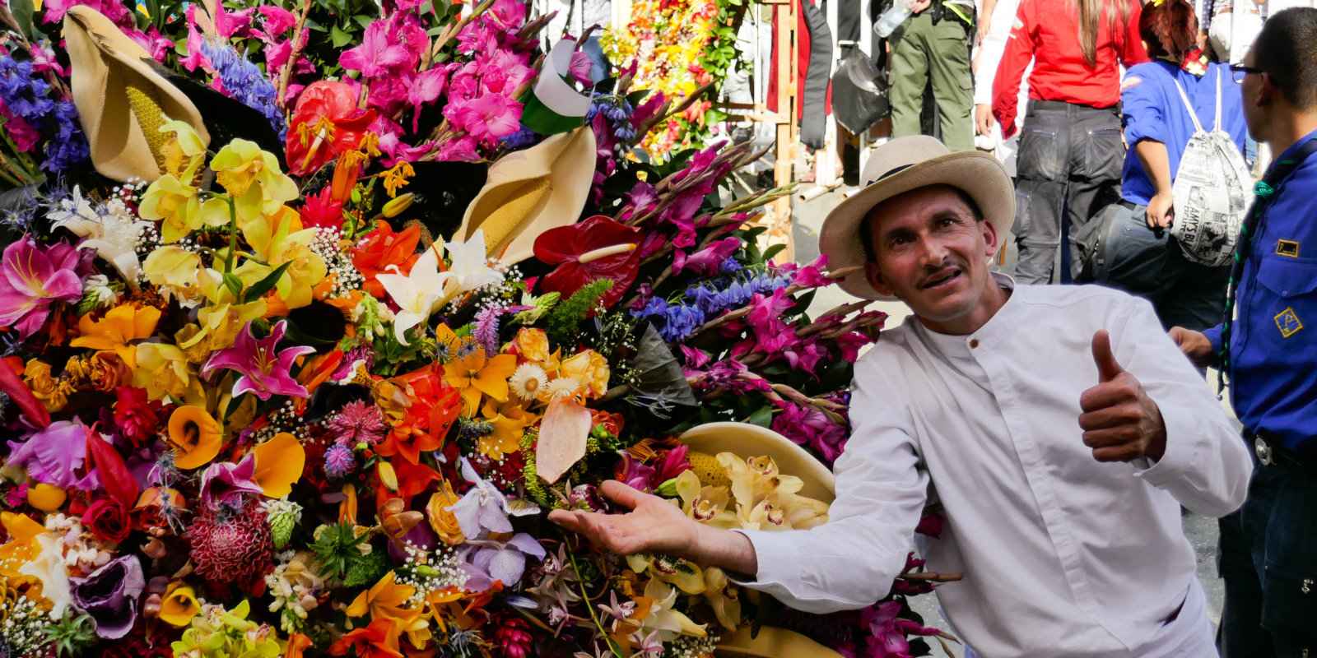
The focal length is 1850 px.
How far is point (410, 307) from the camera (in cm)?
219.7
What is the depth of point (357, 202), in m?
2.303
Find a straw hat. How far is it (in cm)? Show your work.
Position in the image: (906, 178)
Opposite edges: (820, 241), (996, 158)
Size in the image = √((996 - 820)² + (241 - 158)²) = 195 px
Physical size ≈ 26.6 cm
Depth = focal length · physical size / size in the image = 1850 · 26.6 / 195 = 252.4 cm
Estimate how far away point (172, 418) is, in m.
2.113
